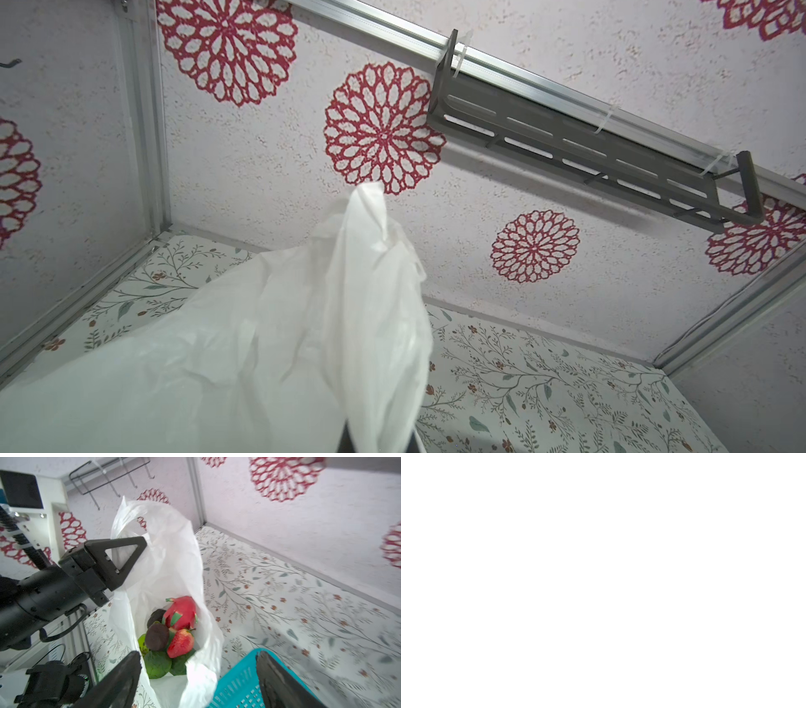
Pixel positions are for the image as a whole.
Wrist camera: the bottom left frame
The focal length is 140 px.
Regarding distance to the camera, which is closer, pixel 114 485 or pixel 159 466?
pixel 114 485

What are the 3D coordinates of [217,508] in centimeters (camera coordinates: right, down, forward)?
(8.8, -32.5, 69.5)

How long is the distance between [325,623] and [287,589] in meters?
0.13

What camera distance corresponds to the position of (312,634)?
374mm

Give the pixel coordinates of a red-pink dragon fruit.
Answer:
(181, 613)

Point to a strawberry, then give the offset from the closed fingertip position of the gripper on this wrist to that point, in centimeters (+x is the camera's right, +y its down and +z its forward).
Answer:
(181, 644), offset (-4.2, 9.5, 24.2)

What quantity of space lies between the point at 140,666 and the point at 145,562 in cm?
18.6

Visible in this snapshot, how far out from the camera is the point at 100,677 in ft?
1.40

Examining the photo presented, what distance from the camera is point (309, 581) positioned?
1.510 ft

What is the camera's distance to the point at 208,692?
182 mm

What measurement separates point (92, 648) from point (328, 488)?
835mm

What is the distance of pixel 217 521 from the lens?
74.9 centimetres

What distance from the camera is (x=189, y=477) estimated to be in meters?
0.66

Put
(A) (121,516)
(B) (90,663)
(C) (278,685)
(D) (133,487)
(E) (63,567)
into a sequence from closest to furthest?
(C) (278,685), (E) (63,567), (A) (121,516), (B) (90,663), (D) (133,487)

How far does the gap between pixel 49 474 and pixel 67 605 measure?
44.6cm

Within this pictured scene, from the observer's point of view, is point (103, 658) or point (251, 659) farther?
point (103, 658)

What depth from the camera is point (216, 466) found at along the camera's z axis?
1.820 ft

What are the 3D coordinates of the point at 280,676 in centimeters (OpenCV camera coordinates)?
(4.0, 4.5, 7.0)

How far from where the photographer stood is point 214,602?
0.49 metres
